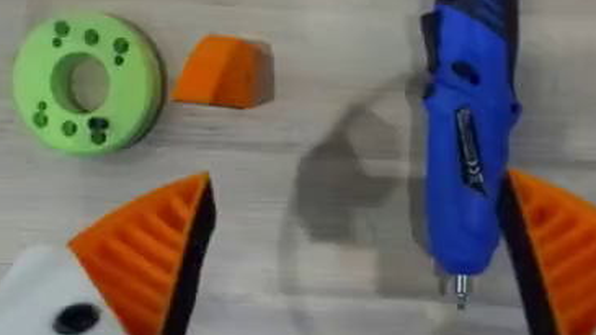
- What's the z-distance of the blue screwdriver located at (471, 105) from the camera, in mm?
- 321 mm
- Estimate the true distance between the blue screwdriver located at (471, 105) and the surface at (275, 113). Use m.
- 0.124 m
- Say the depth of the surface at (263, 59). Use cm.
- 37.9 cm
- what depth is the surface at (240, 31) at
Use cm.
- 38.0 cm
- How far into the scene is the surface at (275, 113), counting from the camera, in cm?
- 38.1 cm
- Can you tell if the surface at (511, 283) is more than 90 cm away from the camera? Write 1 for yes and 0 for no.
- 0
